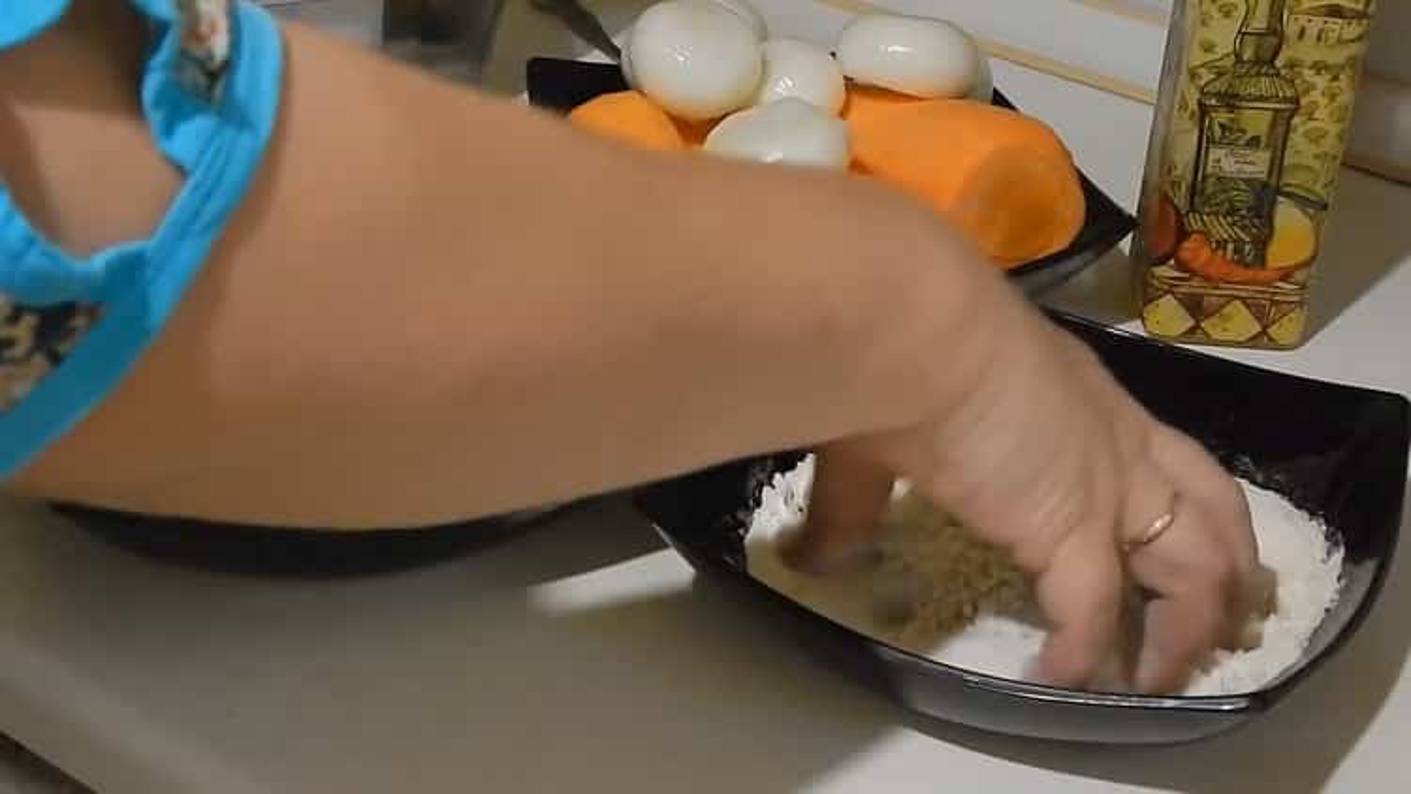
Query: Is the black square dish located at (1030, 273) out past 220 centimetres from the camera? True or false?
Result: False
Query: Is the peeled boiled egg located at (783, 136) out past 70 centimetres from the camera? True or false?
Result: True
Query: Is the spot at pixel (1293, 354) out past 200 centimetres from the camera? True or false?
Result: False
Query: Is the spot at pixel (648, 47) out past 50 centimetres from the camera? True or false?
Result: True
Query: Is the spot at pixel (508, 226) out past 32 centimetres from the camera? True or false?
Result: True
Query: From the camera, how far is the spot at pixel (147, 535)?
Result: 977 millimetres from the camera.
